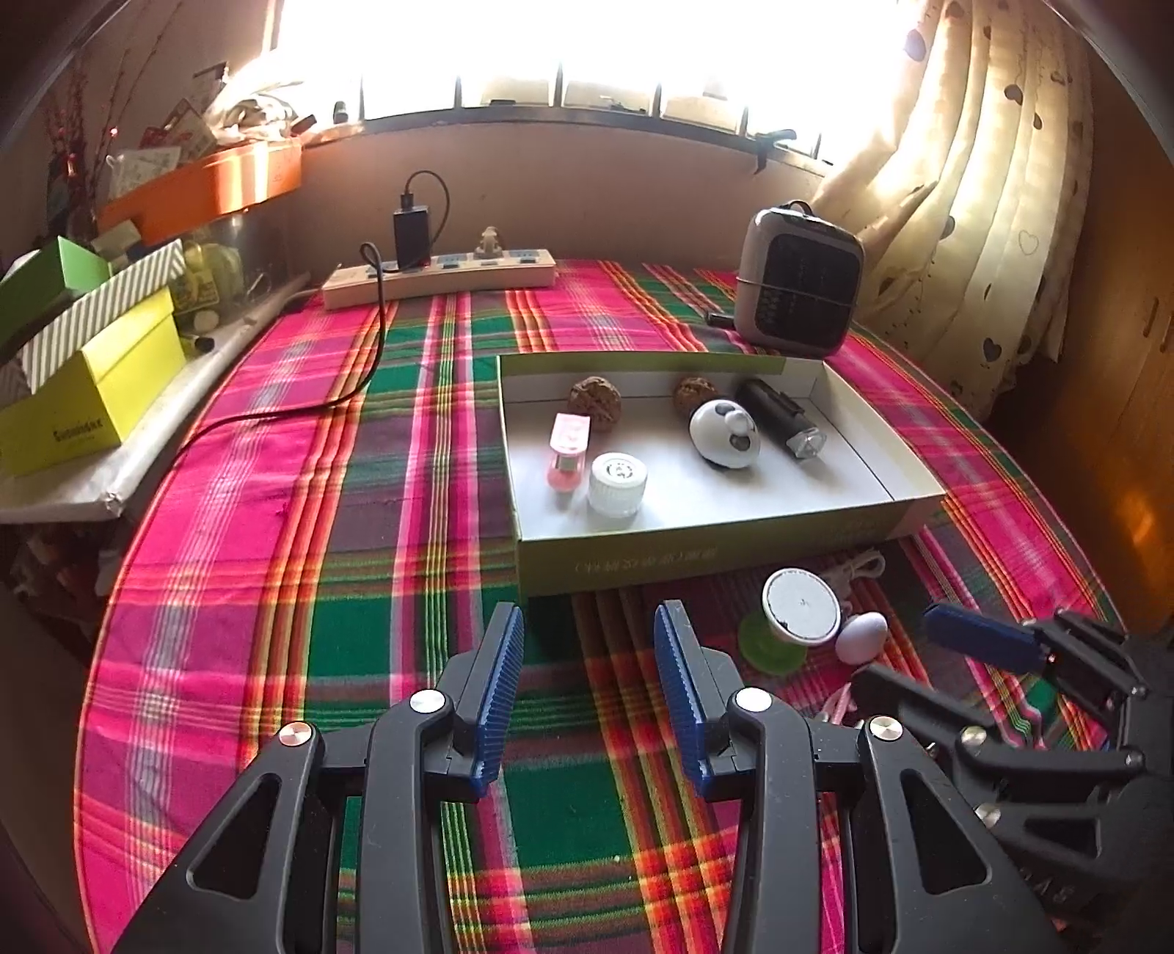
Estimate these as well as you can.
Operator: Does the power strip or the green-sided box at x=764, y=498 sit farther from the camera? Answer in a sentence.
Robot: The power strip lies farther out.
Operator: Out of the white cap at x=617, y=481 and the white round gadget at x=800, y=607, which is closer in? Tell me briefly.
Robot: Going with the white round gadget.
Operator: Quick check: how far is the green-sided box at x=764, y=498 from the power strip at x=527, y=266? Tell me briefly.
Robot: Close to 34.7 centimeters.
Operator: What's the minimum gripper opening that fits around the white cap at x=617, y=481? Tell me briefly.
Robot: Something like 2.5 centimeters.
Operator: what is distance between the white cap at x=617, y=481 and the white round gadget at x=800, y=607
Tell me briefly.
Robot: About 9.7 centimeters.
